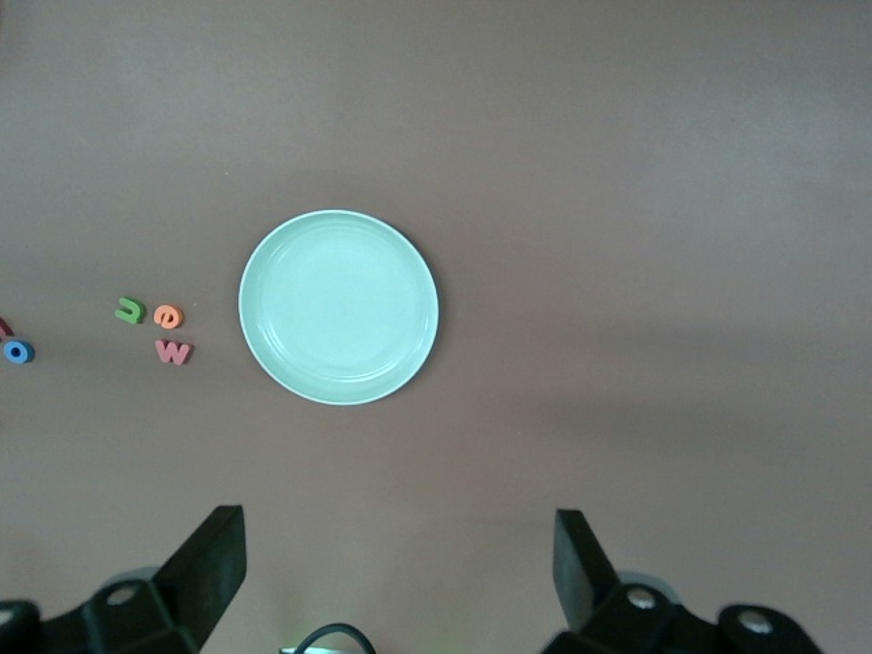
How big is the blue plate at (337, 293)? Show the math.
Real size ≈ 19.9 cm
Edges: (239, 307), (438, 307)
Apparent size = 438 - 239 = 199 px
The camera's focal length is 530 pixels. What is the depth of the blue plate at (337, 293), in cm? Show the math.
Distance = focal length * real size / apparent size = 530 * 19.9 / 199 = 53.0 cm
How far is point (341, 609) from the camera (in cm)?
64.7
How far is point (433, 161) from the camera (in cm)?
51.1
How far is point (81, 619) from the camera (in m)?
0.100
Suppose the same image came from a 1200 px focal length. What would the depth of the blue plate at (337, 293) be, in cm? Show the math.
Distance = focal length * real size / apparent size = 1200 * 19.9 / 199 = 120.0 cm
